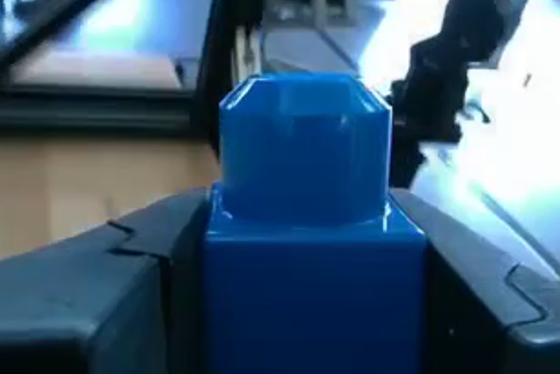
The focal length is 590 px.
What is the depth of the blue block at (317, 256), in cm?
8.1
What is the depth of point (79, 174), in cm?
45.6
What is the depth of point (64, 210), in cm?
41.6
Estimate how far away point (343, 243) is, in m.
0.08
